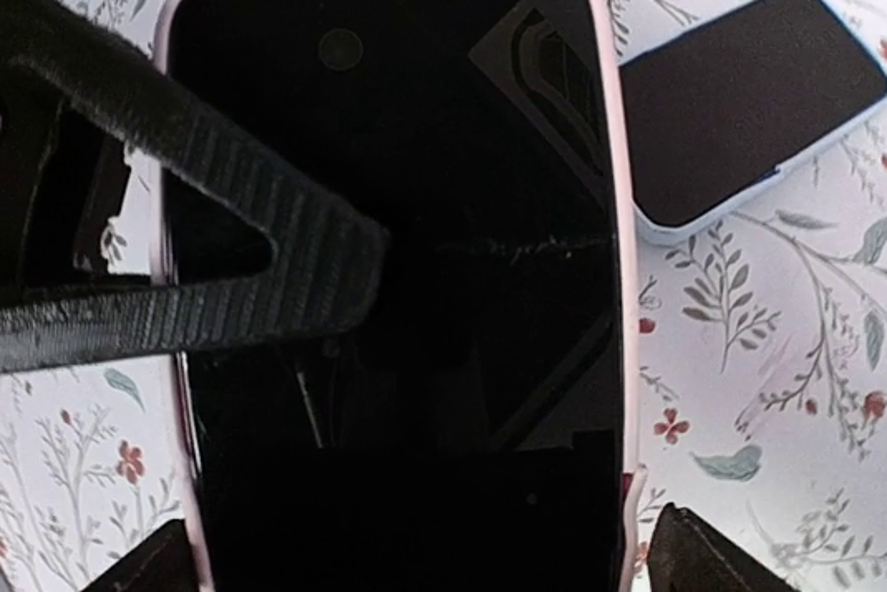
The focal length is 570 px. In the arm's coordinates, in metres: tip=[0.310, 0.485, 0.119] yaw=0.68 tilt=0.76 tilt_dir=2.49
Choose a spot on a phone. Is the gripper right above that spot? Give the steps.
Phone: at (758, 88)
Spot straight below the gripper: (428, 554)
Gap right in the image ≈ 0.121 m
Gap up in the image ≈ 0.145 m
Image right, in the arm's axes = (cos(yaw), sin(yaw)) = (cos(0.68), sin(0.68)) = (0.778, 0.629)
Image up, in the arm's axes = (-sin(yaw), cos(yaw)) = (-0.629, 0.778)
Move = gap right * image right + gap up * image up = 0.121 * (0.778, 0.629) + 0.145 * (-0.629, 0.778) = (0.003, 0.189) m
Goal = tip + move = (0.310, 0.485) + (0.003, 0.189) = (0.313, 0.674) m
Distance to move = sqrt(0.003^2 + 0.189^2) = 0.189 m
Lined up (within 0.02 m)? 0.189 >= 0.02, so no
